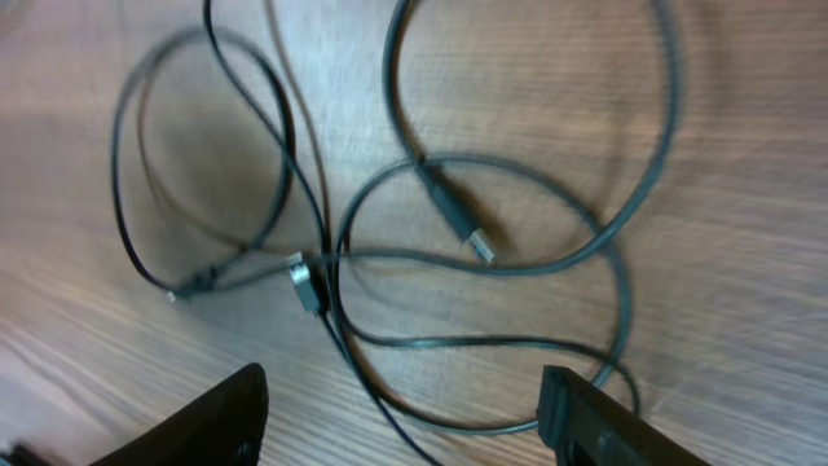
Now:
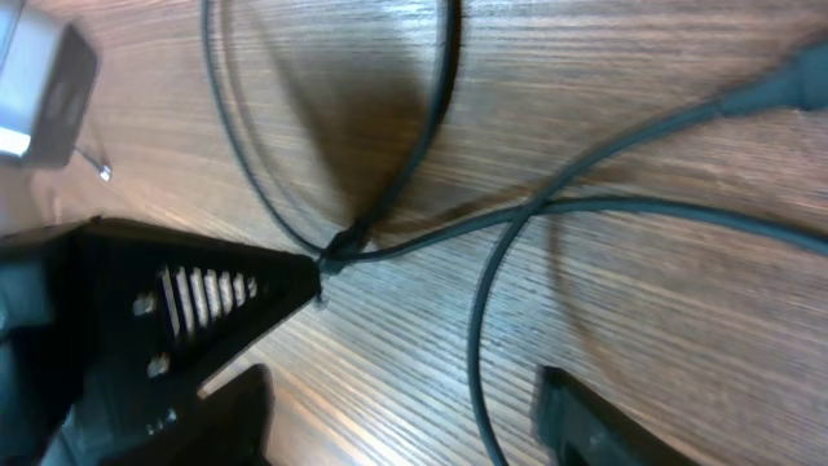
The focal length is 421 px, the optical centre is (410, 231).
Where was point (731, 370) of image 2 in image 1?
[436, 353]
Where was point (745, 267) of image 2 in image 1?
[431, 295]
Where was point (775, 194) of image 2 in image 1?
[435, 257]
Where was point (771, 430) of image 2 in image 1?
[456, 384]
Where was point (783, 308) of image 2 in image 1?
[448, 315]
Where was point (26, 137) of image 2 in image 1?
out of view
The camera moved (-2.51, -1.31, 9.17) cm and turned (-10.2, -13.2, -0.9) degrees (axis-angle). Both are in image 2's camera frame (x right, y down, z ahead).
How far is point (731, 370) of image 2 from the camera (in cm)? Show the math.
Match in image 1: (436, 353)
Lens distortion: small
With the camera's turn undone = (436, 353) rotated by (10.2, 13.2, 0.9) degrees = (533, 279)
Disparity in x = 533 - 731 = -198 px
Pixels from centre = 533 - 410 = 123 px
Depth = (focal length * move right - pixels from centre * move ahead) / disparity = (421 * (-2.51) - 123 * 9.17) / (-198) = (-1056.71 - 1127.91) / (-198) = -2184.62 / (-198) = 11.0 cm
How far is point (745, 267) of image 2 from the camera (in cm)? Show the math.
Match in image 1: (431, 295)
Lens distortion: small
With the camera's turn undone = (431, 295) rotated by (10.2, 13.2, 0.9) degrees = (530, 221)
Disparity in x = 530 - 745 = -215 px
Pixels from centre = 530 - 410 = 120 px
Depth = (focal length * move right - pixels from centre * move ahead) / disparity = (421 * (-2.51) - 120 * 9.17) / (-215) = (-1056.71 - 1100.4) / (-215) = -2157.11 / (-215) = 10.0 cm
